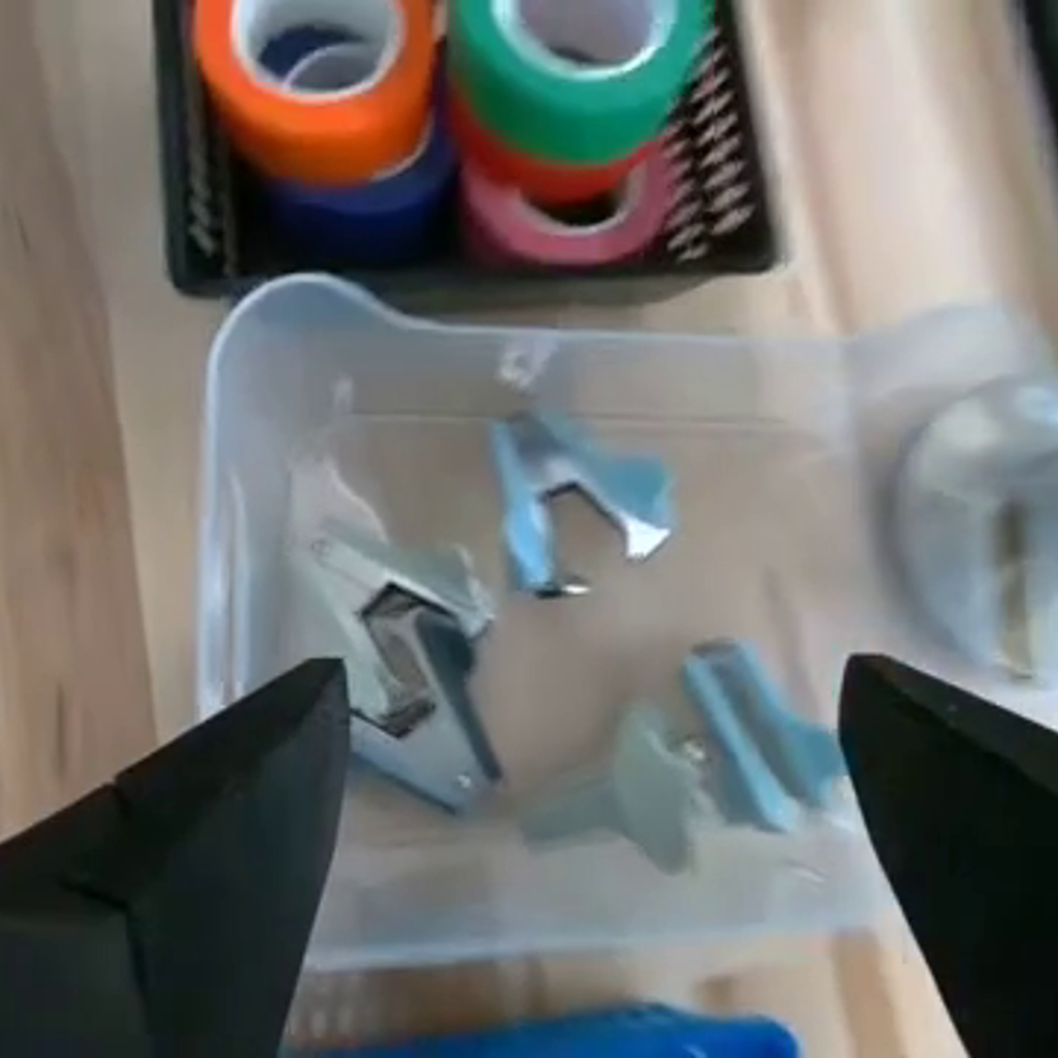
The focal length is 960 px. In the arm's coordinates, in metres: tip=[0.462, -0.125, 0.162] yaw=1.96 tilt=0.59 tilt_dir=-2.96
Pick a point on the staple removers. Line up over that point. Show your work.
Staple removers: at (401, 683)
Spot straight below the gripper: (487, 718)
Offset right in the picture ≈ -0.023 m
Offset up in the picture ≈ 0.009 m
Picture right, in the arm's axes = (cos(yaw), sin(yaw)) = (cos(1.96), sin(1.96)) = (-0.379, 0.925)
Picture up, in the arm's axes = (-sin(yaw), cos(yaw)) = (-0.925, -0.379)
Move = offset right × picture right + offset up × picture up = -0.023 × (-0.379, 0.925) + 0.009 × (-0.925, -0.379) = (0.000, -0.025) m
Goal = tip + move = (0.462, -0.125) + (0.000, -0.025) = (0.462, -0.150) m
Length of the move = √(0.000² + (-0.025)²) = 0.025 m
Lined up before the move (within 0.02 m)? 0.025 ≥ 0.02, so no
